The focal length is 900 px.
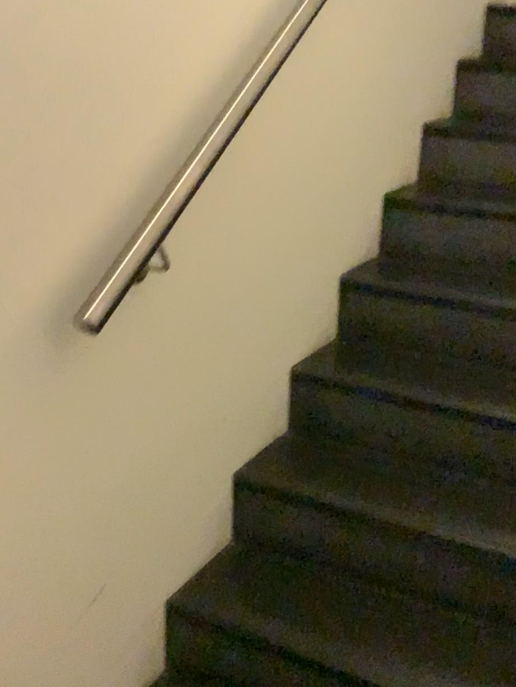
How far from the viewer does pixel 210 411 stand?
1.81 meters

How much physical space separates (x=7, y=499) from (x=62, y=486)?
0.40 ft

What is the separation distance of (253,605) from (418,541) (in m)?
0.36

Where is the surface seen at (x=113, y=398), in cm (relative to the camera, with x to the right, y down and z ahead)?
(-24, 9, 149)

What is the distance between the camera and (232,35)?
161 cm

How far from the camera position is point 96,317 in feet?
4.43

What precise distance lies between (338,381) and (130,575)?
2.35ft

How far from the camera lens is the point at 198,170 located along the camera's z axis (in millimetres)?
1562

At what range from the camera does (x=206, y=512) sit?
1.88m

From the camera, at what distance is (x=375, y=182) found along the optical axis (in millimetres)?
2368

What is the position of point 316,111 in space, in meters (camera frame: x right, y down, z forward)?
(0.13, -0.50, 1.97)

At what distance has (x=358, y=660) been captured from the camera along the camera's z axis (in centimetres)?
164

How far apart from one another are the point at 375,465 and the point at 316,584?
31 cm

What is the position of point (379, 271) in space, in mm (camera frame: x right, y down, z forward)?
(321, -189, 2367)

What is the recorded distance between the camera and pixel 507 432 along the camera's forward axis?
1.96 m

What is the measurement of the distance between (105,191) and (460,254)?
1.22 meters

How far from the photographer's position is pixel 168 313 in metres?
1.59
